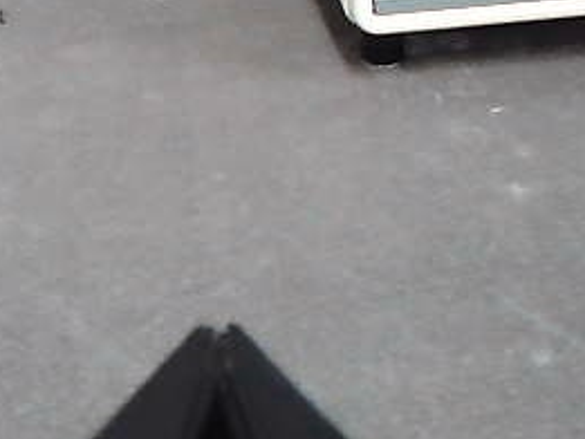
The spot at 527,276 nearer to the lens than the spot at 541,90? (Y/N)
Y
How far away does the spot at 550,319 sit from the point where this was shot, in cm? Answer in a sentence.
The spot at 550,319 lies at roughly 30.5 centimeters from the camera.
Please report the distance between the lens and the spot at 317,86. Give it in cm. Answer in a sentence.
The estimated depth of the spot at 317,86 from the camera is 41.2 centimeters.
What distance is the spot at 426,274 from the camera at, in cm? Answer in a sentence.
The spot at 426,274 sits 32.0 centimeters from the camera.
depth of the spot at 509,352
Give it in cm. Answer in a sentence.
From the lens, the spot at 509,352 is about 29.4 centimeters away.
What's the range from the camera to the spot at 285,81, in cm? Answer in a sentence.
The camera sees the spot at 285,81 at a depth of 41.4 centimeters.
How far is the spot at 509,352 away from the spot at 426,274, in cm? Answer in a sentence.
The straight-line distance between the spot at 509,352 and the spot at 426,274 is 3.8 centimeters.
